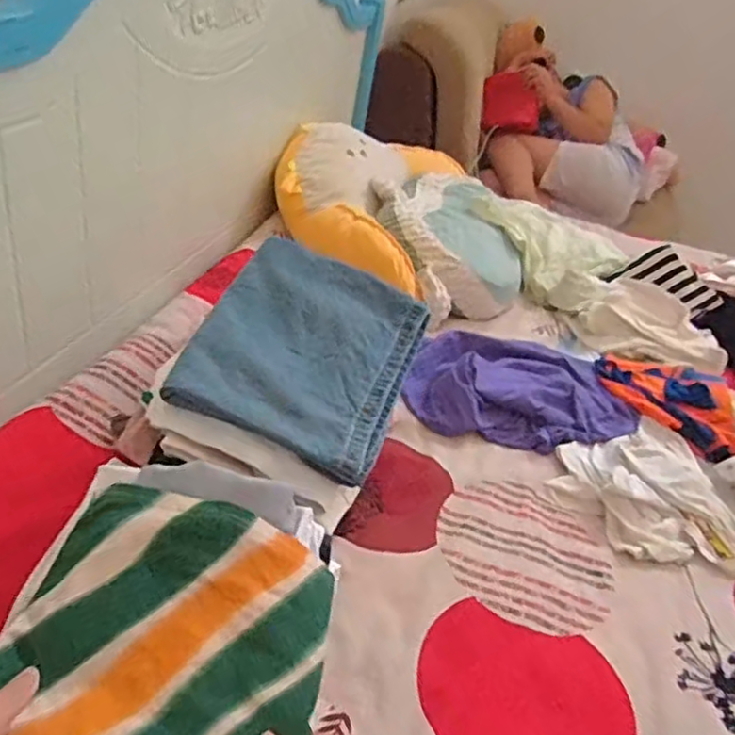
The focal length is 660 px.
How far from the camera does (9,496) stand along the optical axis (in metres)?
0.719

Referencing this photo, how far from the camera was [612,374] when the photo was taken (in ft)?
4.027

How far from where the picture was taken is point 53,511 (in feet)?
2.406

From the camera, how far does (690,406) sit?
1145mm

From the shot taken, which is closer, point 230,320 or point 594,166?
point 230,320

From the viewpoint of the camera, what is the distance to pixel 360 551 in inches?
31.86

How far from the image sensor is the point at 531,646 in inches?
29.81

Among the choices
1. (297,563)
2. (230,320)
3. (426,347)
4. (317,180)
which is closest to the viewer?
(297,563)

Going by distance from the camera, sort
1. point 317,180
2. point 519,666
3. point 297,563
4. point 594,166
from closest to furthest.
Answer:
point 297,563, point 519,666, point 317,180, point 594,166

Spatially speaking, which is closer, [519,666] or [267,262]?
[519,666]

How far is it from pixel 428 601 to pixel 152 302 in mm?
644

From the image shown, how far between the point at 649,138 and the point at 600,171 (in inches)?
19.26

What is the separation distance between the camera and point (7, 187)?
0.696 m

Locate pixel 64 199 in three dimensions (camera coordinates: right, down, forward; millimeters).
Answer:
(-378, -210, 789)

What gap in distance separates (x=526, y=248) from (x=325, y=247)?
18.70 inches

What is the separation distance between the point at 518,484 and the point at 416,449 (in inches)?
5.99

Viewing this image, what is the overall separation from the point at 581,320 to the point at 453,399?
0.446 metres

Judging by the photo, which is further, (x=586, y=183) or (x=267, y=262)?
(x=586, y=183)

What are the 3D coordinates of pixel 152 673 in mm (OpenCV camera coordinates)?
(-162, 229, 484)

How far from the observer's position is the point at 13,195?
2.326ft

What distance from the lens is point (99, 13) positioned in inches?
29.26

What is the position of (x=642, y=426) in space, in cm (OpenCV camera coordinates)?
(44.0, 9.5, 111.3)

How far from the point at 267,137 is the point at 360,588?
3.141 ft
